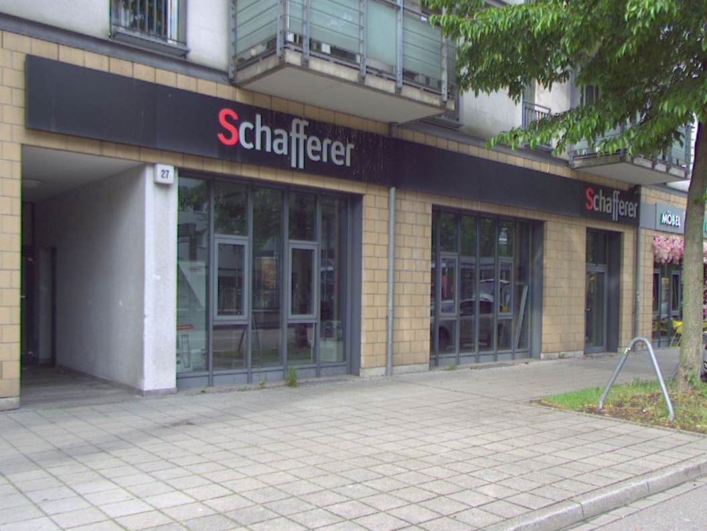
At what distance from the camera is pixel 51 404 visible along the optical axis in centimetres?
792

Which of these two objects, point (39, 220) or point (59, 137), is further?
point (39, 220)

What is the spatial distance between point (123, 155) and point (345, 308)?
4569 millimetres

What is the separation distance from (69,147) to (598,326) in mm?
14525

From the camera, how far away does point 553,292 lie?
14.6 meters

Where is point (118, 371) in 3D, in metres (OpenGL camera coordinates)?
(-3.36, -1.45, -9.43)

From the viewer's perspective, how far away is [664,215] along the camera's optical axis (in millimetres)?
17916

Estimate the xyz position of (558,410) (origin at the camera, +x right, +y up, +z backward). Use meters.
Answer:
(2.57, -1.75, -8.25)

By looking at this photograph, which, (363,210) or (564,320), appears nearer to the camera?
(363,210)

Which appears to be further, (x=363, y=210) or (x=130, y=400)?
(x=363, y=210)

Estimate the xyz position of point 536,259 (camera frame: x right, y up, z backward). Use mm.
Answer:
(4071, 131, -14805)

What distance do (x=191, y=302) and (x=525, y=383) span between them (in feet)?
18.3

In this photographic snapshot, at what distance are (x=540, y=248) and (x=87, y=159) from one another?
9.75 metres

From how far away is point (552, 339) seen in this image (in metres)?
14.6

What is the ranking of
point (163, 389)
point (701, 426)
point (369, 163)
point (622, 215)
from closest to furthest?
point (701, 426) < point (163, 389) < point (369, 163) < point (622, 215)

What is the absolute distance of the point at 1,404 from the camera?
751cm

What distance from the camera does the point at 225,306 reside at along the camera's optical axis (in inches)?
472

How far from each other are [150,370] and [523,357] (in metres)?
8.64

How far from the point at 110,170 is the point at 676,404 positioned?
27.0 ft

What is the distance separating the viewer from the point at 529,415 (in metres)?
7.84

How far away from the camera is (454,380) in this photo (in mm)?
10681

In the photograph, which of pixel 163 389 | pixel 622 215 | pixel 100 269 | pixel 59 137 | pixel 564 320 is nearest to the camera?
pixel 59 137

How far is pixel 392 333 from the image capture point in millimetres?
11343
